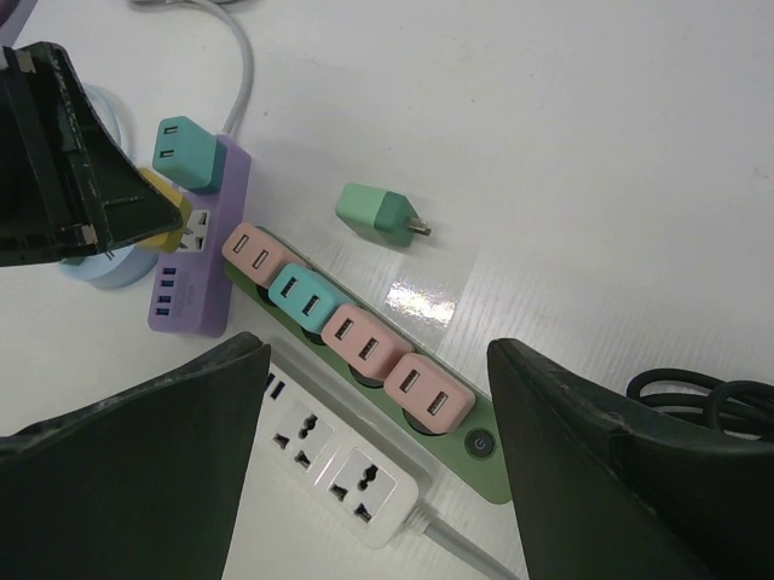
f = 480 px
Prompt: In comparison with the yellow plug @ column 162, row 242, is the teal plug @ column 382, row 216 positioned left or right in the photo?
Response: right

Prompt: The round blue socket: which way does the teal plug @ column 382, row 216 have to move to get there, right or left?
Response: left

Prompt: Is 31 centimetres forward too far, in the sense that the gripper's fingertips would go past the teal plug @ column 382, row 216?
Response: yep

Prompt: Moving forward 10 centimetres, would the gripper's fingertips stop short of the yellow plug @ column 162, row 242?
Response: yep

